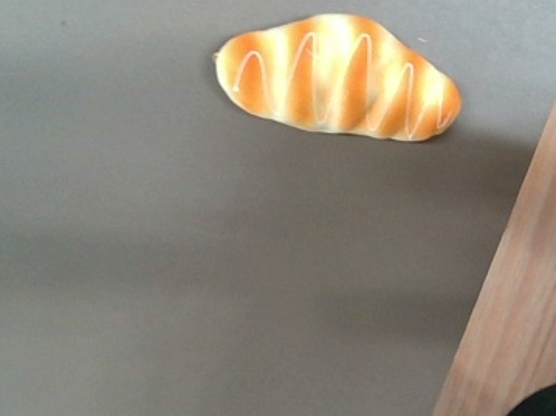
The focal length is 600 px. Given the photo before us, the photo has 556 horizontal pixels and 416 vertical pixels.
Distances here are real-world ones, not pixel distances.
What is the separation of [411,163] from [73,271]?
211 millimetres

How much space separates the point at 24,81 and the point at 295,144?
14.8 centimetres

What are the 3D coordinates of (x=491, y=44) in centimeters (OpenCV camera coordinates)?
(12.5, -9.6, 34.3)

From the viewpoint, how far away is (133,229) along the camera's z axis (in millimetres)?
363

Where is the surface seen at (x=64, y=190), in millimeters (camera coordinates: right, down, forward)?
(-119, -9, 355)

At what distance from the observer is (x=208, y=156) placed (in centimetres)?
35.3

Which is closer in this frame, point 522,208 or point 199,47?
point 522,208

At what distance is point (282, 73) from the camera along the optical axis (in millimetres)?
310

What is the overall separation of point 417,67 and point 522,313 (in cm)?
18.4

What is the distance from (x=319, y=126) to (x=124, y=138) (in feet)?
0.361

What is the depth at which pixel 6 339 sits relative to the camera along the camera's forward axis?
378mm

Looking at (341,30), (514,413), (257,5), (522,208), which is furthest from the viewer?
(257,5)

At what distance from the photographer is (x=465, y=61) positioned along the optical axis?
34.6 cm

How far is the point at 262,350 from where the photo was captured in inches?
15.31

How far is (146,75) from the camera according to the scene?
0.340 metres

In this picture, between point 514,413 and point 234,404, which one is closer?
point 514,413

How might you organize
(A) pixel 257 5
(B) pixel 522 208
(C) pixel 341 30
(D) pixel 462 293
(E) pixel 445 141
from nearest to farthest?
(B) pixel 522 208, (C) pixel 341 30, (A) pixel 257 5, (E) pixel 445 141, (D) pixel 462 293

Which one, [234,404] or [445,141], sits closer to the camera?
[445,141]

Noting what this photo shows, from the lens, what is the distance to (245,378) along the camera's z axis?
1.293 ft

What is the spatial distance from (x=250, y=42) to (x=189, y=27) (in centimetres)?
4.1

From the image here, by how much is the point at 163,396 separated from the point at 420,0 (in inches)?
11.44

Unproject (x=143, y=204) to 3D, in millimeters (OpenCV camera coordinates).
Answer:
(-77, -1, 359)

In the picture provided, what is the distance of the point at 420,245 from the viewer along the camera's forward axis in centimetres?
37.5
